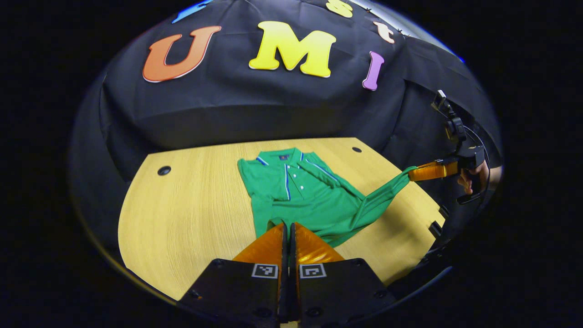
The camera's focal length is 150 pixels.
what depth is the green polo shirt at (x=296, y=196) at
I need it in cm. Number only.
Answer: 34.7
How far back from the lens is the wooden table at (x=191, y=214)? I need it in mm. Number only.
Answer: 250
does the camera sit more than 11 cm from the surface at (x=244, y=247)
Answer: yes
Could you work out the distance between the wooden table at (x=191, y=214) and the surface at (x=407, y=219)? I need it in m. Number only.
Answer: 0.580
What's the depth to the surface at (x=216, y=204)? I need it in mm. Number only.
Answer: 293
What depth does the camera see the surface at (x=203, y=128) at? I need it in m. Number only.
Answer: 0.461
